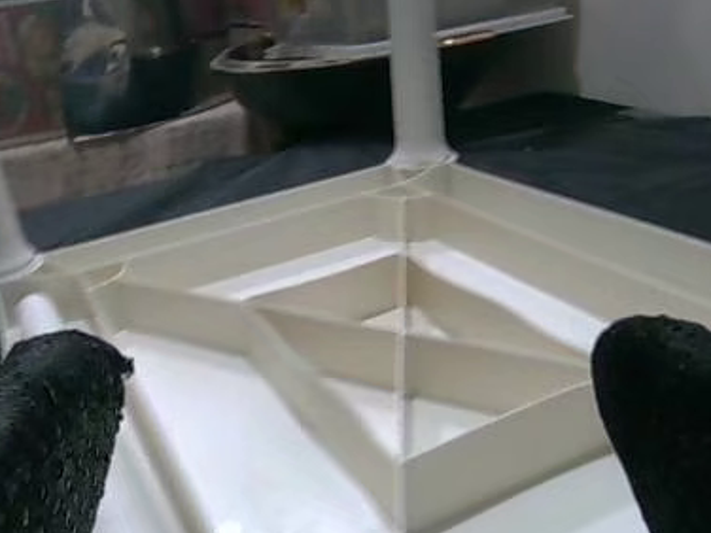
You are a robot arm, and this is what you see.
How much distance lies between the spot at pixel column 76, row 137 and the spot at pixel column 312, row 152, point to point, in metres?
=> 0.429
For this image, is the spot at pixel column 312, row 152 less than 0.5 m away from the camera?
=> No
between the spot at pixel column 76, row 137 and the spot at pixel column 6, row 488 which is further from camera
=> spot at pixel column 76, row 137
